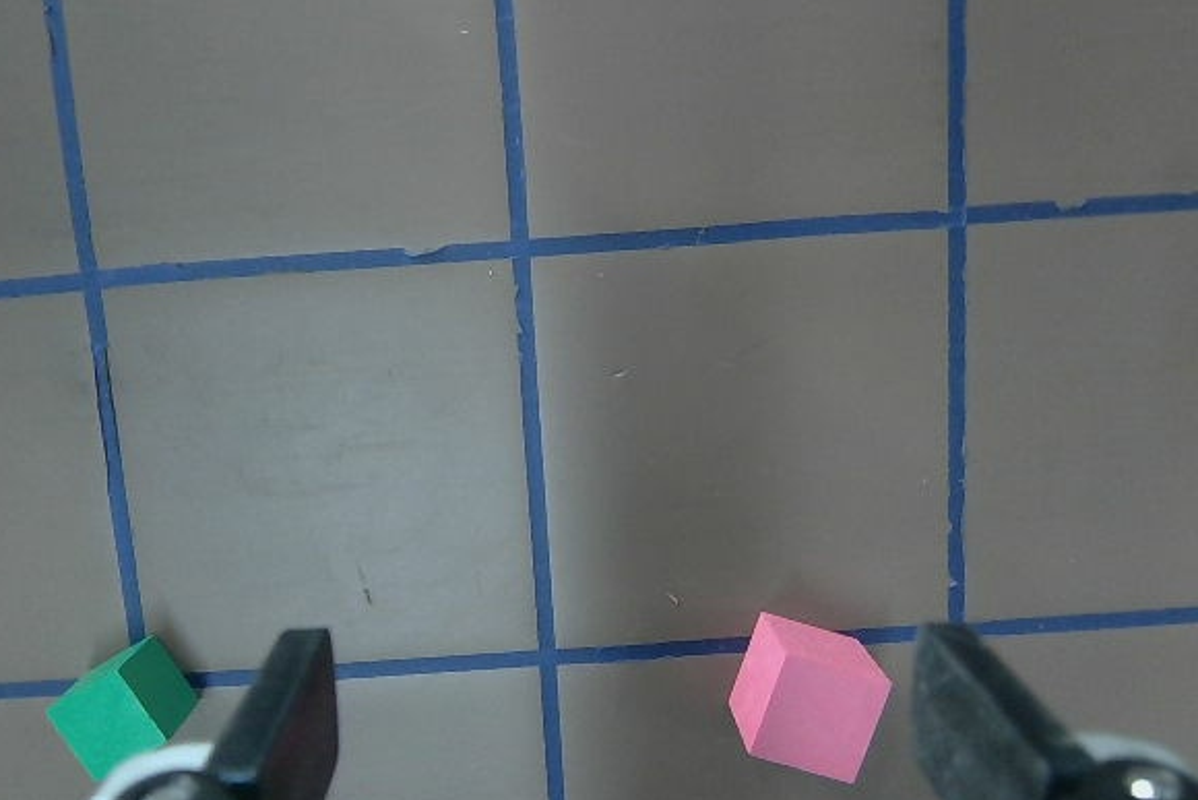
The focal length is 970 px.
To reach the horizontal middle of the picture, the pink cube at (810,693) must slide left.
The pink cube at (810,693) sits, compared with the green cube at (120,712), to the right in the photo.
